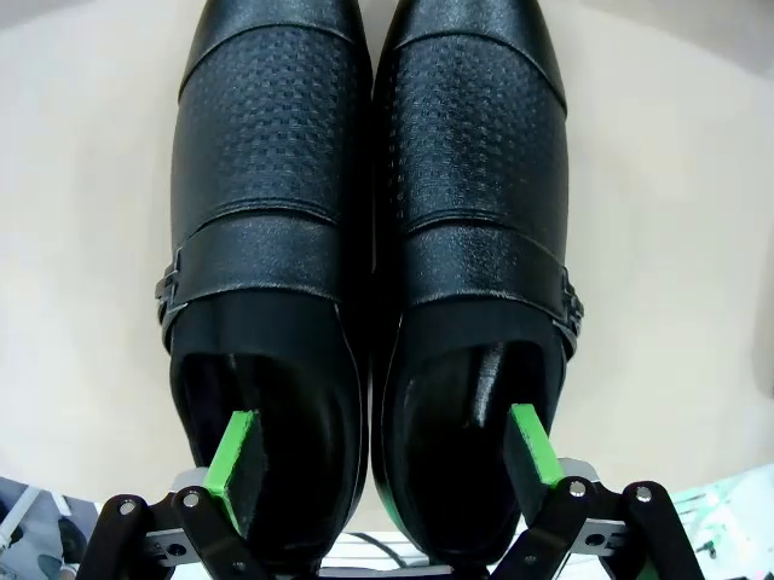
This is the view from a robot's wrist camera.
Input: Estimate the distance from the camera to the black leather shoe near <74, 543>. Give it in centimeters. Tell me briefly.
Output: That's 137.6 cm.
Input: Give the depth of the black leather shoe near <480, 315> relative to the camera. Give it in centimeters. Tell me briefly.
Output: Estimated at 11.7 cm.
